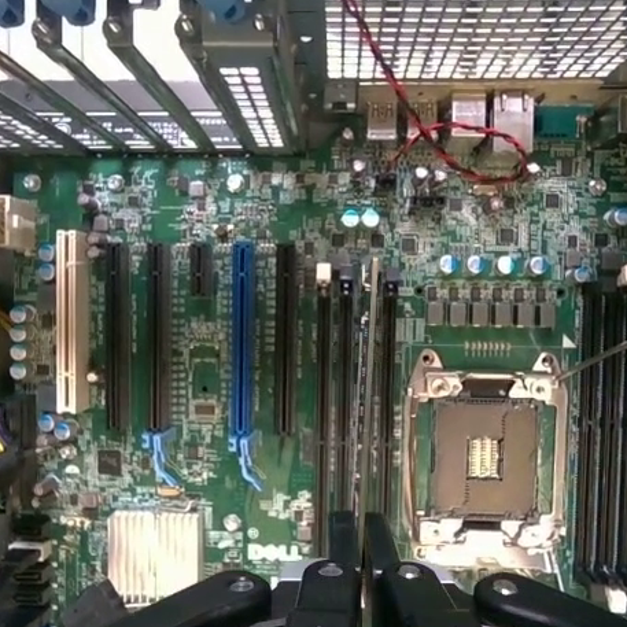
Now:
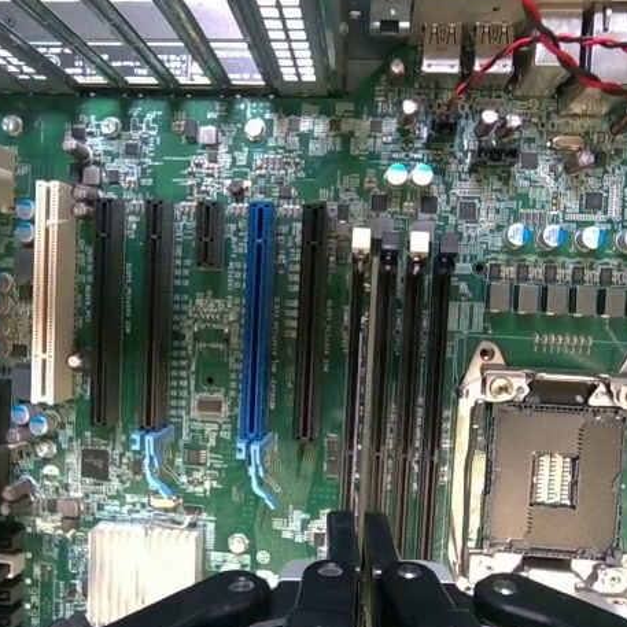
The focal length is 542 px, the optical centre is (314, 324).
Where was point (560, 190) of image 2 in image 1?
[480, 227]
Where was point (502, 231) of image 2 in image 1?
[436, 261]
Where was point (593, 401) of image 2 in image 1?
[512, 394]
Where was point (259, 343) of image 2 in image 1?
[245, 357]
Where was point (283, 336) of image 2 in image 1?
[264, 351]
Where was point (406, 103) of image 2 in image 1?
[356, 163]
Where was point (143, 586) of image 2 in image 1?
[154, 562]
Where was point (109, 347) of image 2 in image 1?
[120, 365]
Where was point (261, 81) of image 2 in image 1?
[239, 145]
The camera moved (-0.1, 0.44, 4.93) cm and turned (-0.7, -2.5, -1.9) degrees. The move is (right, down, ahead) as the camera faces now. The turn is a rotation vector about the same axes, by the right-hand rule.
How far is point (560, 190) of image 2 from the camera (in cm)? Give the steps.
Match in image 1: (480, 227)
Lens distortion: small
With the camera's turn undone = (480, 227) rotated by (0.7, 2.5, 1.9) degrees = (510, 225)
Disparity in x = 510 − 560 = -50 px
Pixels from centre = 510 − 314 = 196 px
Depth = (focal length × move right − pixels from centre × move ahead) ÷ disparity = (542 × (-0.1) − 196 × 4.93) ÷ (-50) = (-54.2 − 966.28) ÷ (-50) = -1020.48 ÷ (-50) = 20.4 cm
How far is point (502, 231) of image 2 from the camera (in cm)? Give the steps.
Match in image 1: (436, 261)
Lens distortion: small
With the camera's turn undone = (436, 261) rotated by (0.7, 2.5, 1.9) degrees = (463, 258)
Disparity in x = 463 − 502 = -39 px
Pixels from centre = 463 − 314 = 149 px
Depth = (focal length × move right − pixels from centre × move ahead) ÷ disparity = (542 × (-0.1) − 149 × 4.93) ÷ (-39) = (-54.2 − 734.57) ÷ (-39) = -788.77 ÷ (-39) = 20.2 cm
